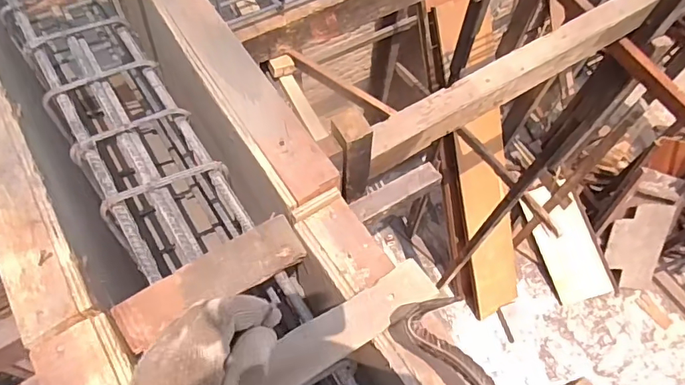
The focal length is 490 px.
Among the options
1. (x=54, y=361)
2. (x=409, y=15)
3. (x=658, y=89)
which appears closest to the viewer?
(x=54, y=361)

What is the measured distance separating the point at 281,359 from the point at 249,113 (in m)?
0.293

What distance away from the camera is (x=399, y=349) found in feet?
1.534

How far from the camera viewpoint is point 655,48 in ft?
4.844

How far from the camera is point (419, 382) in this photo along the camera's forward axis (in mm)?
453

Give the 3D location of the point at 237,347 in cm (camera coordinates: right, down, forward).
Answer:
(-7.4, 11.0, 34.6)

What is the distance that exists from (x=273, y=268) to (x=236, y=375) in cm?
20.1

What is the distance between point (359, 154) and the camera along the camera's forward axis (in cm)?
84.3

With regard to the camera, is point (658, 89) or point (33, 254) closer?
point (33, 254)

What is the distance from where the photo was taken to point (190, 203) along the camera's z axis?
95.7cm

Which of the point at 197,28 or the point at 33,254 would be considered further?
the point at 197,28

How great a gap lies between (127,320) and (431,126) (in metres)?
0.815

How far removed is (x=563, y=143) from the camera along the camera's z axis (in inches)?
75.49

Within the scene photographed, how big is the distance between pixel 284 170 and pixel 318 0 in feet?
2.791

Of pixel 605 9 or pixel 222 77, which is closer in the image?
pixel 222 77

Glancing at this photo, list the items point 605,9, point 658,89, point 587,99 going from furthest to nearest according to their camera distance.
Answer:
1. point 587,99
2. point 658,89
3. point 605,9

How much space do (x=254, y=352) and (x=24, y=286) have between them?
10.64 inches

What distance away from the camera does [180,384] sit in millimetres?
300

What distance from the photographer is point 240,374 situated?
330 mm

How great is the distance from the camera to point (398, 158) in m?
1.118

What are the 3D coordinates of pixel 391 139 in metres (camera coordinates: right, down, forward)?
(0.110, -0.119, 1.088)

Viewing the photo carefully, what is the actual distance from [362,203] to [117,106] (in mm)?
500

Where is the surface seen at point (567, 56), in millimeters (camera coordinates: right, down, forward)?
(597, -359, 1294)
